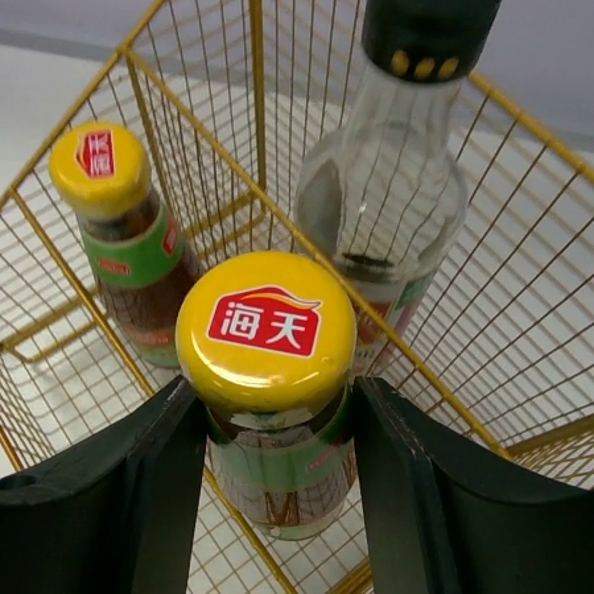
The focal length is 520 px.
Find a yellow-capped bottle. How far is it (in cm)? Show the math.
Location: (144, 264)
Opposite edges: (90, 262), (177, 226)
Size in pixels = √((177 − 90)² + (262 − 226)²) = 94 px
Actual size ≈ 3.8 cm
Distance from the camera = focal length × actual size ÷ size in pixels = 520 × 3.8 ÷ 94 = 21.0 cm
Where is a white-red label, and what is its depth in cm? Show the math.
Location: (264, 317)
Opposite edges: (216, 307), (318, 328)
Size in pixels = √((318 − 216)² + (328 − 307)²) = 104 px
Actual size ≈ 1.9 cm
Distance from the camera = focal length × actual size ÷ size in pixels = 520 × 1.9 ÷ 104 = 9.5 cm
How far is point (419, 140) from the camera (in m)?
0.156
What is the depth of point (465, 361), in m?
0.373
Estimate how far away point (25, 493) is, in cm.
6.3
